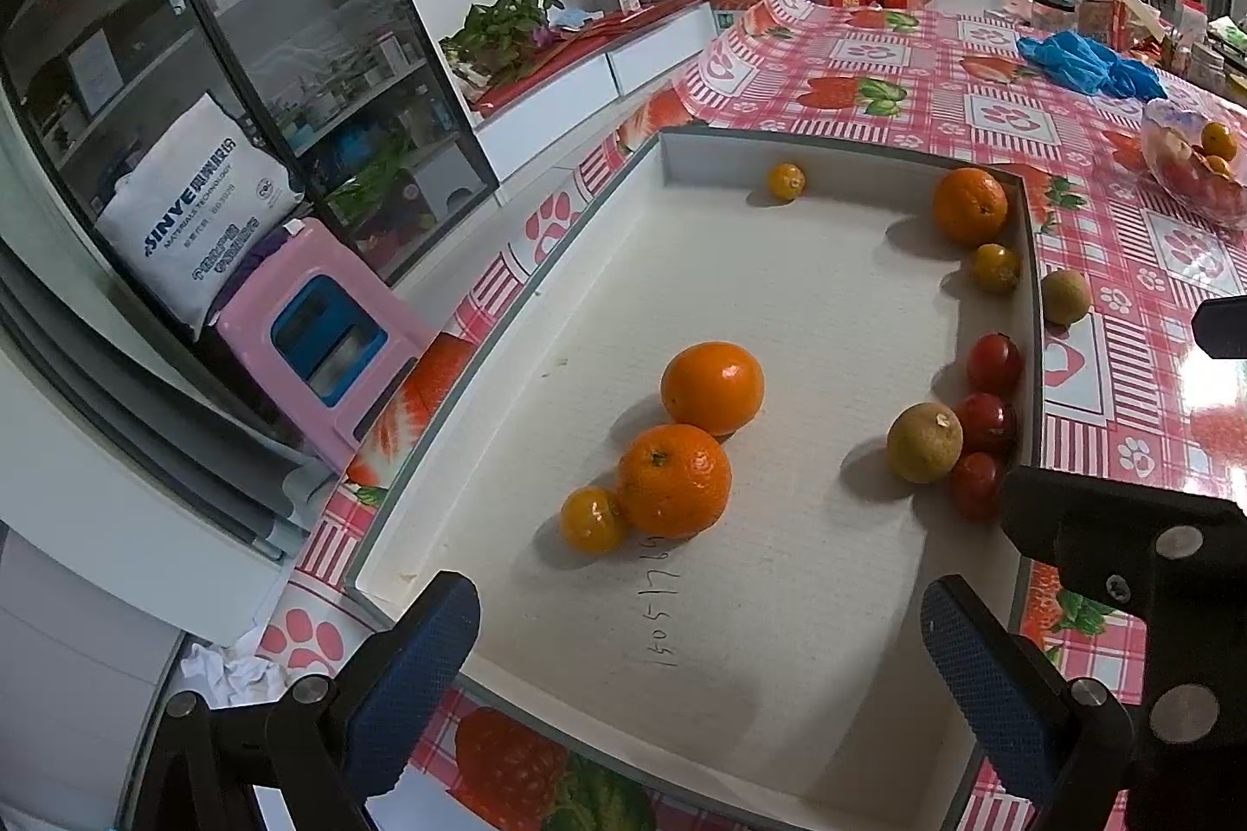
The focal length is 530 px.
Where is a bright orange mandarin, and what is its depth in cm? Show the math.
Position in the image: (675, 470)
Edge pixels: (618, 474), (731, 487)
Apparent size = sqrt((731 - 618)**2 + (487 - 474)**2) = 114 px
Physical size ~ 3.7 cm
Distance from the camera = focal length * physical size / apparent size = 530 * 3.7 / 114 = 17.2 cm
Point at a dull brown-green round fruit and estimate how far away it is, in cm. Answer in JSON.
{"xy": [925, 434], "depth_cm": 16.2}
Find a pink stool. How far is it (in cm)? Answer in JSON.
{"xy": [314, 325], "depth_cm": 80.9}
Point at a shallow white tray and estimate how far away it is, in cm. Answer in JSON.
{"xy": [752, 665], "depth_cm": 15.7}
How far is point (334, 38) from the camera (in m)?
0.821
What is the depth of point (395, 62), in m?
0.961
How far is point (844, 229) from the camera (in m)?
0.260
